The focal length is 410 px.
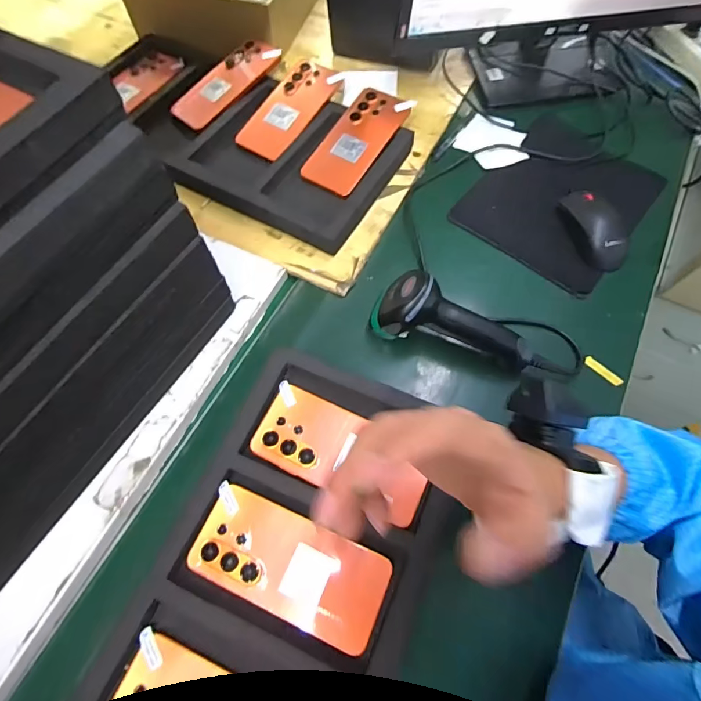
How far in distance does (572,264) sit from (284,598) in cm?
48.7

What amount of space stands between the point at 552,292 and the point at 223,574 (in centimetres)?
46.1

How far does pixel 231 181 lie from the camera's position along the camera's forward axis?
20.70 inches

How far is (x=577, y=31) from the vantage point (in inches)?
23.68

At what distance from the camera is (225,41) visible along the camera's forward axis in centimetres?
69.7

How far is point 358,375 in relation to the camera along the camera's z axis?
1.434 feet

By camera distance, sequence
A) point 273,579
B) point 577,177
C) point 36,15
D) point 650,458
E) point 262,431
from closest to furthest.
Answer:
point 650,458 → point 273,579 → point 262,431 → point 577,177 → point 36,15

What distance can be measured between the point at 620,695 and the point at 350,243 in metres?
0.464

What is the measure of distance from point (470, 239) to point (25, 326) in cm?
46.6

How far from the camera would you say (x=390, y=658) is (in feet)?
1.111

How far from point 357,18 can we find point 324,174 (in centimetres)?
25.8

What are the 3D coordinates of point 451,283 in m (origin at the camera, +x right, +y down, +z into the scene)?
(0.125, -0.083, 0.509)

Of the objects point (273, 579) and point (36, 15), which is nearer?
point (273, 579)

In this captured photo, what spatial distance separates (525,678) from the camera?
0.355 m

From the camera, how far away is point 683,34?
2.134 ft

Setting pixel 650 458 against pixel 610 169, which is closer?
pixel 650 458

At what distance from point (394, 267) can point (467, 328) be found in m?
0.134

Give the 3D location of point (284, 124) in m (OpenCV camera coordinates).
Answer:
(-0.093, -0.316, 0.576)

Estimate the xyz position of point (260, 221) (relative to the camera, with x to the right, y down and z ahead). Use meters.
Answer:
(-0.117, -0.168, 0.537)

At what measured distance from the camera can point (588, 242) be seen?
509mm

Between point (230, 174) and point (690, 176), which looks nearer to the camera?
point (230, 174)

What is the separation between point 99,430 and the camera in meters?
0.368

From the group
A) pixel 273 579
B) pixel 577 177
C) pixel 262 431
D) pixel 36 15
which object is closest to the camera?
pixel 273 579
